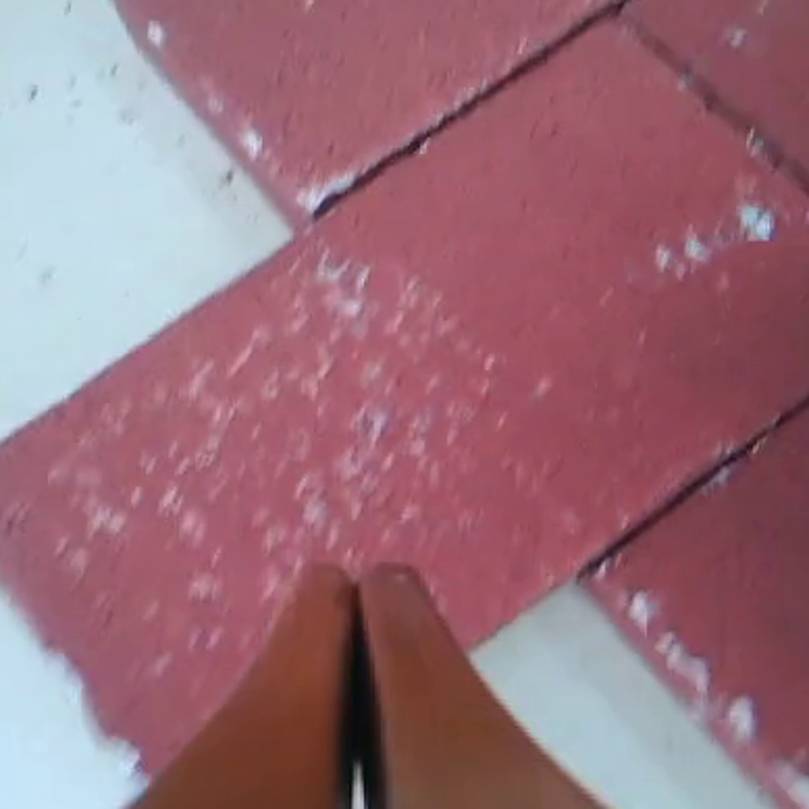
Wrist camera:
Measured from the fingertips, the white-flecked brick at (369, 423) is 14.6 cm away.
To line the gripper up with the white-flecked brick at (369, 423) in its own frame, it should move 0.5 cm to the right and 3.3 cm down.
